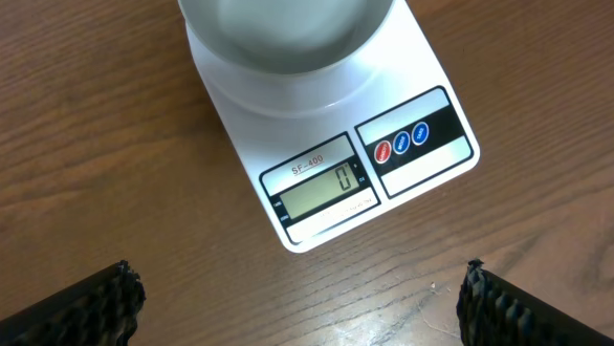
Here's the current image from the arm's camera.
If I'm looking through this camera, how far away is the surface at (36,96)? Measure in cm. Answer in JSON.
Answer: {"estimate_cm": 25.9}
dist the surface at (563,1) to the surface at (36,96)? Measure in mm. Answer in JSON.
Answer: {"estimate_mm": 412}
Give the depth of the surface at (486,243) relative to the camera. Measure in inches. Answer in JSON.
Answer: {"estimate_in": 9.6}
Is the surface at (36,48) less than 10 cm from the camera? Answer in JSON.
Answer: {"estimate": false}
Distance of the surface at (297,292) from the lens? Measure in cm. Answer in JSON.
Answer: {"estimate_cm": 24.5}
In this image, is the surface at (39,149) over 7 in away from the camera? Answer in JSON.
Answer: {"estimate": true}
